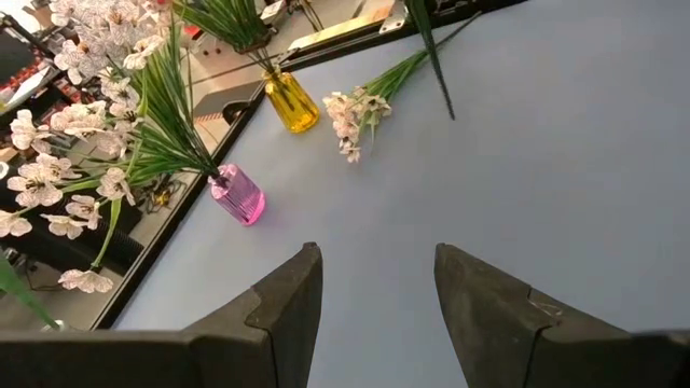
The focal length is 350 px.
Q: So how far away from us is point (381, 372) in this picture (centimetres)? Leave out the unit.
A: 29.4
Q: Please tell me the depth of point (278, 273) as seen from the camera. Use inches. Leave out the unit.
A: 3.3
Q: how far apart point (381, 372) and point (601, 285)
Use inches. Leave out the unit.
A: 7.3
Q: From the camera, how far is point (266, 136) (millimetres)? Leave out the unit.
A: 666
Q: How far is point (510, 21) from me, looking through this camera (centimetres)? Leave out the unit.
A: 53.1
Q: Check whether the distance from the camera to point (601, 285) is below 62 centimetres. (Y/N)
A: Y
